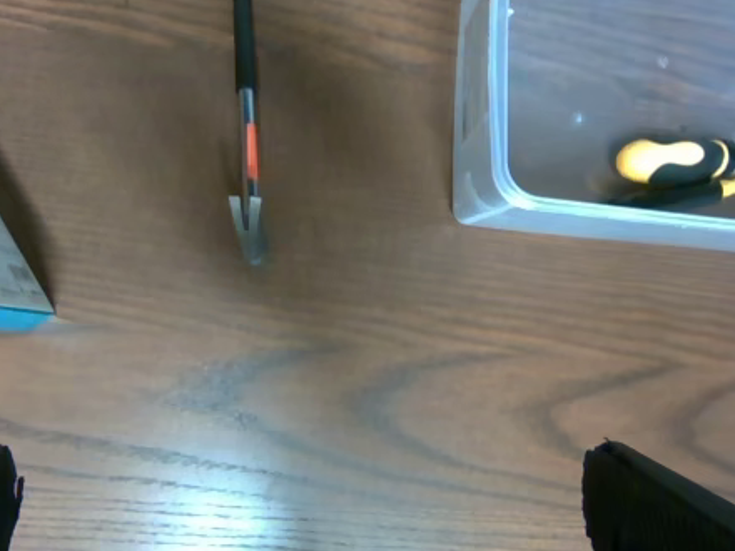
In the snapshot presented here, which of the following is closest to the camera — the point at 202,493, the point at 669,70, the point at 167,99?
the point at 202,493

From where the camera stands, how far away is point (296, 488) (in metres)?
0.317

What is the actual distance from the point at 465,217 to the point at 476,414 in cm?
12.2

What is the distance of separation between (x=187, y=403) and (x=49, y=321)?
9.5cm

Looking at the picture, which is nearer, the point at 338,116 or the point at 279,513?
the point at 279,513

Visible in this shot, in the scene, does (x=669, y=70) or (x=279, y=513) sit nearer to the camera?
(x=279, y=513)

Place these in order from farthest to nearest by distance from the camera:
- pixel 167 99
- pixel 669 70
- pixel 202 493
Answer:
pixel 669 70 → pixel 167 99 → pixel 202 493

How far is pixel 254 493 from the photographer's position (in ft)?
1.025

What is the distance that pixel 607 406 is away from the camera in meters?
0.358

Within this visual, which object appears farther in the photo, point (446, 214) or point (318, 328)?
point (446, 214)

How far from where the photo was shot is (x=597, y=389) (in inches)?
14.11

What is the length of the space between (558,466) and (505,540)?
5.6 centimetres

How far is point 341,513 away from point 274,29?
0.307 metres

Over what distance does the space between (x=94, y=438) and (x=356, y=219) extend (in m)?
0.204

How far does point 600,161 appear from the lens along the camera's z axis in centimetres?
38.0

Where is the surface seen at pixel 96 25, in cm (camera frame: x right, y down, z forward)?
(-17.2, -15.9, 32.9)

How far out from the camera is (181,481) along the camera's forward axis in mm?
306

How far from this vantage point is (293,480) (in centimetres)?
31.7

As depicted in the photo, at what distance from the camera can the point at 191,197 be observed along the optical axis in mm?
327

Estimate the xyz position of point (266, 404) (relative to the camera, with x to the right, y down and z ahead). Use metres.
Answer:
(-0.061, 0.077, 0.320)

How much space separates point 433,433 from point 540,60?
0.849ft

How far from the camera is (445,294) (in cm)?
34.8

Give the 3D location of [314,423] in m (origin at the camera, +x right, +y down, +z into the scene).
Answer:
(-0.032, 0.089, 0.324)
